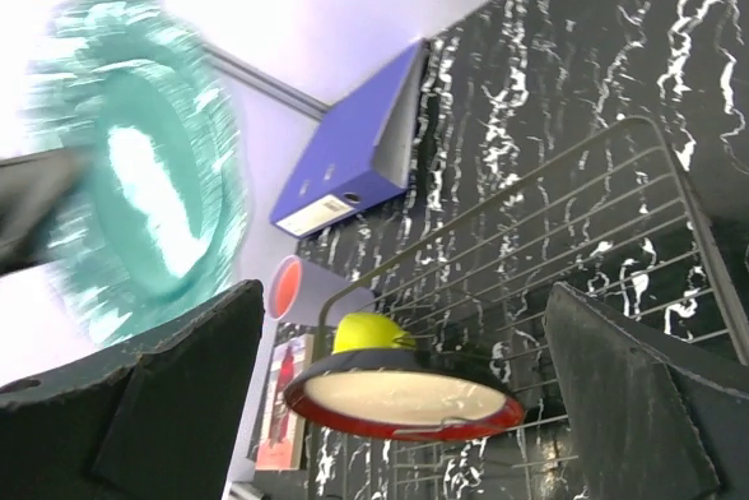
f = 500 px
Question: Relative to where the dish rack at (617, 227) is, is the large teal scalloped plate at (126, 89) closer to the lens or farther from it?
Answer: Closer

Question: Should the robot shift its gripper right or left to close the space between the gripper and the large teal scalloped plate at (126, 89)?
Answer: Left

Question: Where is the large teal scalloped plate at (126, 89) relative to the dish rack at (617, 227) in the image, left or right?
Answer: Left

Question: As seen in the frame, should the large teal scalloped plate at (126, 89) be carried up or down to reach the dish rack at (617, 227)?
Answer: Down

